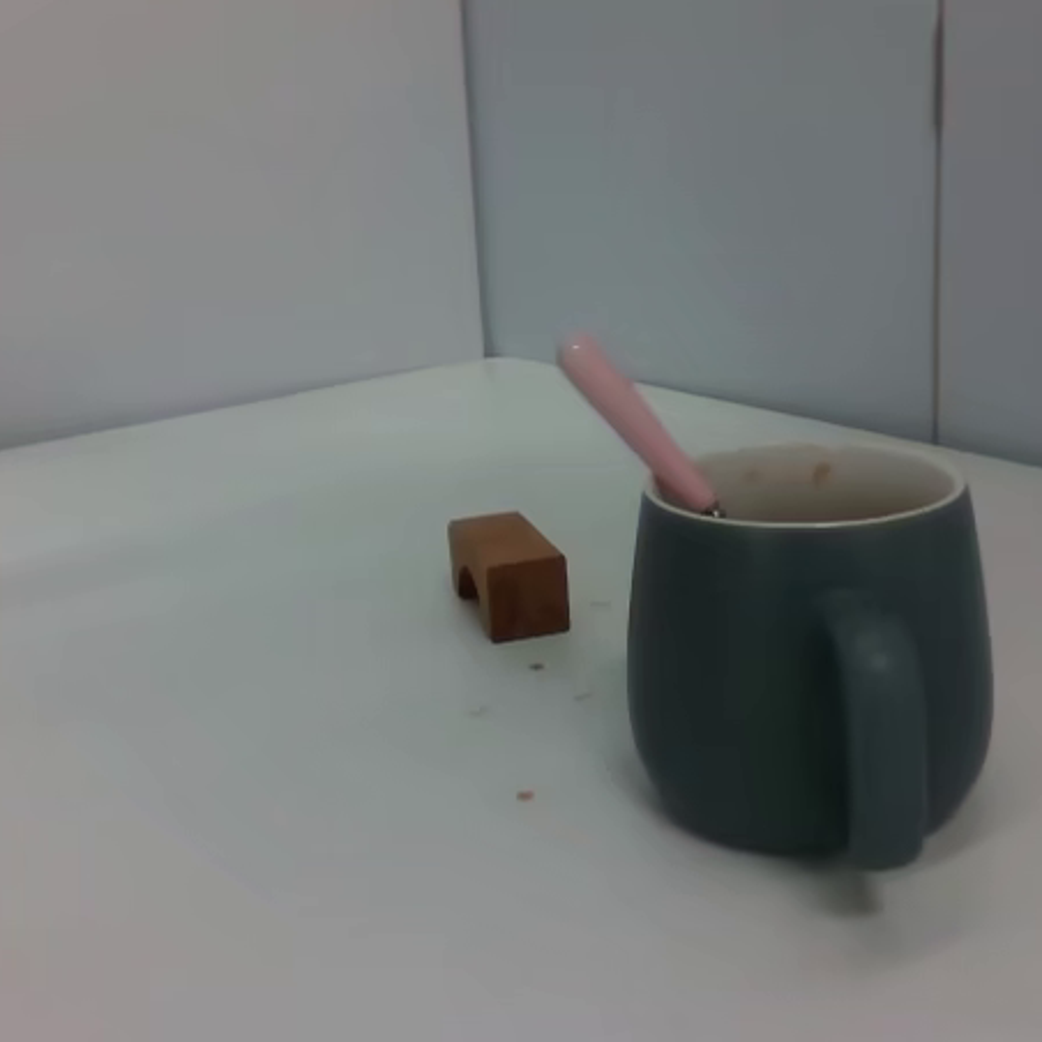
Moving the cup at pixel (803, 644) horizontally to reach the spoon at pixel (630, 420): right or left?
left
Judging by the image, which way, down or up, should the cup at pixel (803, 644) go to reach the spoon at pixel (630, 420)?
up
In the robot's view, is the cup at pixel (803, 644) narrower than 40mm? Yes or no?
No
